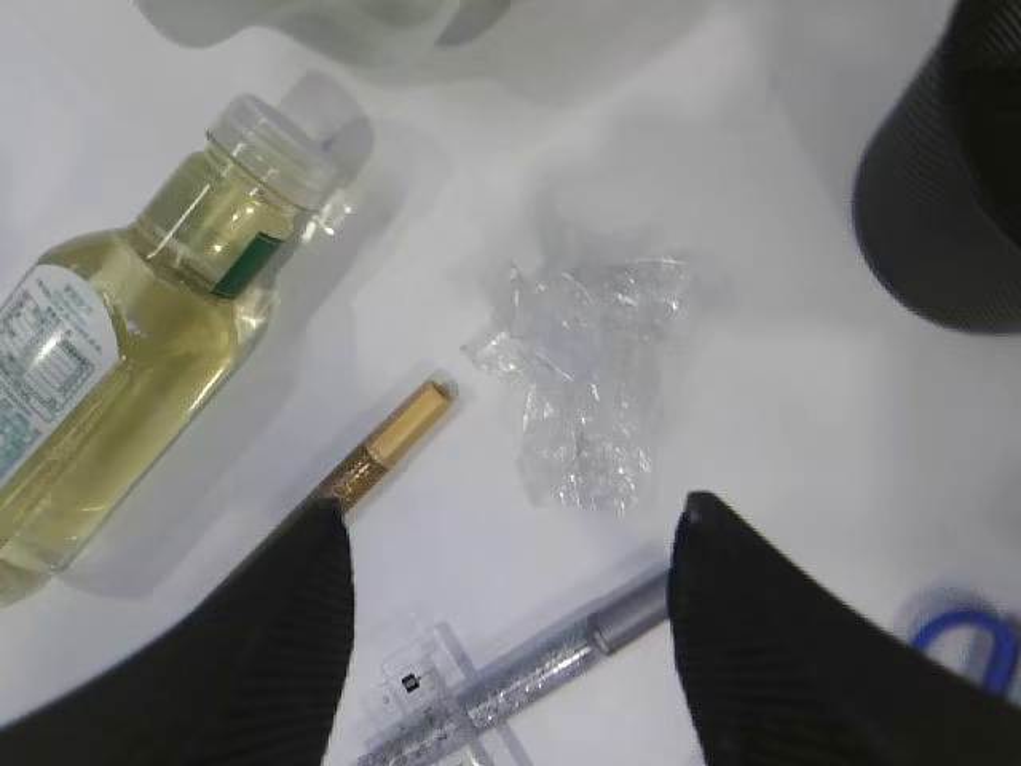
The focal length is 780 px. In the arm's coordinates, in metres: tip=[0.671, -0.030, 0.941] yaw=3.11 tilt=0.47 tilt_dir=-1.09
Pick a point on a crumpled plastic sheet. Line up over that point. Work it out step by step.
Crumpled plastic sheet: pixel (587, 391)
Where the gripper would land: (602, 418)
Error right in the image ≈ -0.004 m
Error up in the image ≈ 0.010 m
Image right, in the arm's axes = (cos(yaw), sin(yaw)) = (cos(3.11), sin(3.11)) = (-1.000, 0.032)
Image up, in the arm's axes = (-sin(yaw), cos(yaw)) = (-0.032, -1.000)
Move = error right × image right + error up × image up = -0.004 × (-1.000, 0.032) + 0.010 × (-0.032, -1.000) = (0.004, -0.010) m
Target = tip + move = (0.671, -0.030) + (0.004, -0.010) = (0.675, -0.040) m
Distance to move = √(0.004² + (-0.010)²) = 0.011 m
Already lined up (within 0.02 m)? 0.011 < 0.02, so yes
